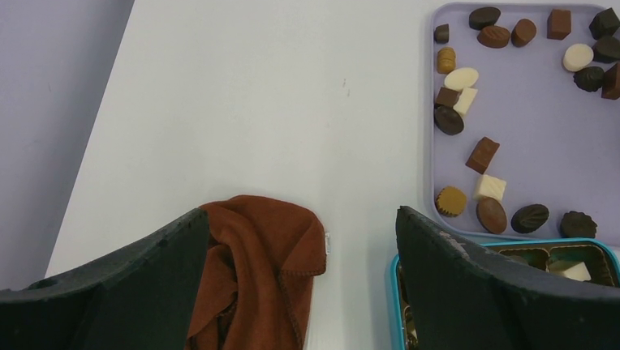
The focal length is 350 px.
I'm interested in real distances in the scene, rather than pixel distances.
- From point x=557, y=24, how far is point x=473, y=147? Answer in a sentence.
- The real-world distance between point x=557, y=24 and point x=473, y=147 is approximately 193 millimetres.
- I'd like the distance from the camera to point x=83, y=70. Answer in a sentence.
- The camera's distance to point x=83, y=70 comes out to 482 millimetres.
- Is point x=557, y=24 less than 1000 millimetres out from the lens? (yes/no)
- Yes
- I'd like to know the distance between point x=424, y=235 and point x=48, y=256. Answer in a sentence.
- The direct distance between point x=424, y=235 and point x=48, y=256 works out to 481 millimetres.
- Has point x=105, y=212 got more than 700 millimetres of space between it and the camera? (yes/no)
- No
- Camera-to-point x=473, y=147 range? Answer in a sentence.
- Seen from the camera, point x=473, y=147 lies at a depth of 388 millimetres.
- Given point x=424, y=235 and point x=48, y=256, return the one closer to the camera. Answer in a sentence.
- Weighing point x=424, y=235 against point x=48, y=256 for camera distance, the nearer is point x=424, y=235.
